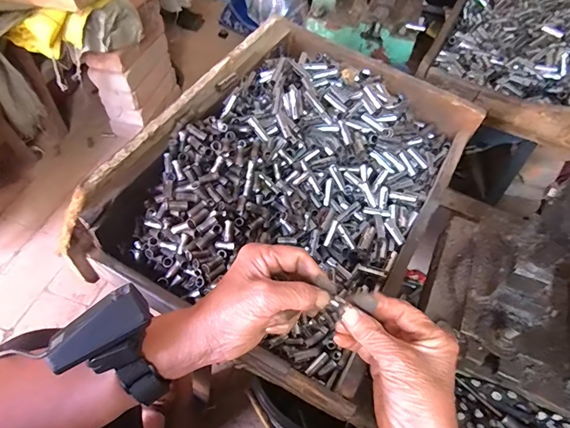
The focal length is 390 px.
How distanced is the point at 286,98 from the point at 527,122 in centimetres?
41.6

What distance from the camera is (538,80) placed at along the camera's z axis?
28.21 inches

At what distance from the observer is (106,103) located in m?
1.066

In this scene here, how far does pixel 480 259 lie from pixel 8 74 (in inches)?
43.66

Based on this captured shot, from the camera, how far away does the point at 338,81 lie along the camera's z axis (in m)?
0.586

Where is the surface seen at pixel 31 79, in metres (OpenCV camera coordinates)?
(-0.669, -0.352, 1.036)

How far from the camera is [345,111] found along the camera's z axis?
55.9 cm

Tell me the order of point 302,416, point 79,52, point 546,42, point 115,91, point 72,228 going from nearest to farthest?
1. point 72,228
2. point 302,416
3. point 546,42
4. point 79,52
5. point 115,91

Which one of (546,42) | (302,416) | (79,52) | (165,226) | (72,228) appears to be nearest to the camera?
(72,228)

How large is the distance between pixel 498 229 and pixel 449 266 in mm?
85

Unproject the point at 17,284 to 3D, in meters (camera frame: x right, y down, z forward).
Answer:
(-0.626, 0.166, 0.892)

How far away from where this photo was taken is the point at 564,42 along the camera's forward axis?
2.488 ft

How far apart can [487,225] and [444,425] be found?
13.15 inches

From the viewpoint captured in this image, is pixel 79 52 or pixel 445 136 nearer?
pixel 445 136

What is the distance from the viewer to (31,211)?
38.62 inches

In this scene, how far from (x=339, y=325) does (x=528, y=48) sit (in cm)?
71.3

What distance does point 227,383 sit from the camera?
0.783m

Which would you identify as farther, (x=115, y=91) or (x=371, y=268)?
(x=115, y=91)

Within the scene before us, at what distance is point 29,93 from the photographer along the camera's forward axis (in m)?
1.011

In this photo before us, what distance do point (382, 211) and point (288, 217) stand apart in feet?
0.456

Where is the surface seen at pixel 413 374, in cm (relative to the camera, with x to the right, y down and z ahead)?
(9.5, 12.0, 28.1)

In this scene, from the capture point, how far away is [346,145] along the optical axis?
21.60 inches
